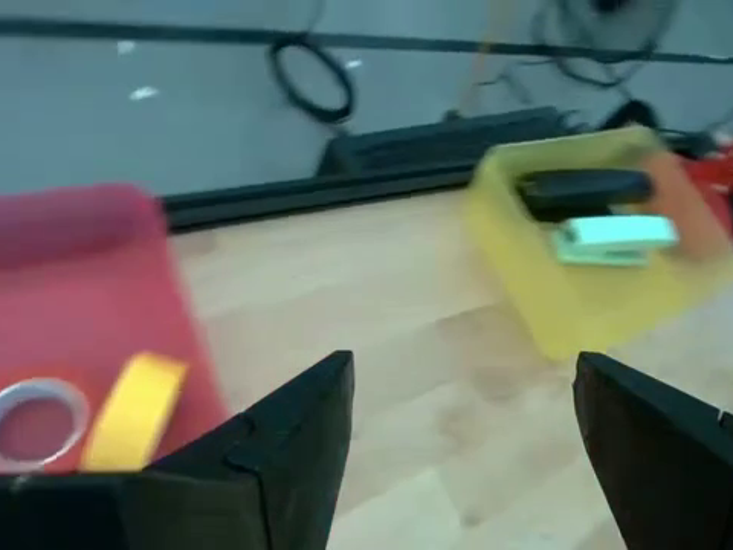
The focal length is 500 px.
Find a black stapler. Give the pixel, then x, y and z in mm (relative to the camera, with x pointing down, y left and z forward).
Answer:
[582,190], at (-81, -208, 457)

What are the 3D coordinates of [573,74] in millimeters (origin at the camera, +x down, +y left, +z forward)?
(-1100, -1132, 2606)

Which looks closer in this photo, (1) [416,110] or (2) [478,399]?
(2) [478,399]

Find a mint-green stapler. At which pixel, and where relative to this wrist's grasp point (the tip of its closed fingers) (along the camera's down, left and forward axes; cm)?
(617, 240), offset (-5.3, -21.8, 34.1)

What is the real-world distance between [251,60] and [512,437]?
5.644ft

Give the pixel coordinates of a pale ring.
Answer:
(28, 423)

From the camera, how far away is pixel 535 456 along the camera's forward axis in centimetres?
36.2

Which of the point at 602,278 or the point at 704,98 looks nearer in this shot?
the point at 602,278

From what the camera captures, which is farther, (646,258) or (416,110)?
(416,110)

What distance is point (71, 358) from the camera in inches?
11.56

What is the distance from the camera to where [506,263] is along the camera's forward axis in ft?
1.37

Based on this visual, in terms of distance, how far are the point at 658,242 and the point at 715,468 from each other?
0.48m

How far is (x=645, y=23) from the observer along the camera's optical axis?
7.223 feet

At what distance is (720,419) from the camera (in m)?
0.07

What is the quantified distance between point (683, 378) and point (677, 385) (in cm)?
1.5

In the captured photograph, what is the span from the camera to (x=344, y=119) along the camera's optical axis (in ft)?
5.76

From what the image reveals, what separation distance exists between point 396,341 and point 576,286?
0.21m

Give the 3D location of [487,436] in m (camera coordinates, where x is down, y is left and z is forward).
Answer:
(0.119, -0.090, 0.356)

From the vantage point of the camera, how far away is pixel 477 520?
32.3cm

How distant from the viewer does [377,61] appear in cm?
208.7
